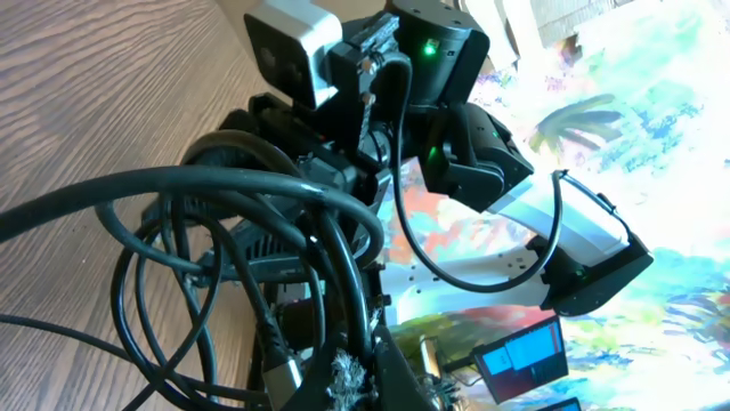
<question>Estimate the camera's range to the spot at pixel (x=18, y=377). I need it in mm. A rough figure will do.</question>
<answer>231 millimetres</answer>
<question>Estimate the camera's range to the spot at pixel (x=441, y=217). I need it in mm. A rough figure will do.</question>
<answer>1155 millimetres</answer>
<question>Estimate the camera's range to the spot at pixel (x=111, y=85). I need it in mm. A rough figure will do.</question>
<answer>388 millimetres</answer>
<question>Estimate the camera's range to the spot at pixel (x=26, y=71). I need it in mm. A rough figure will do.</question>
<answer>306 millimetres</answer>
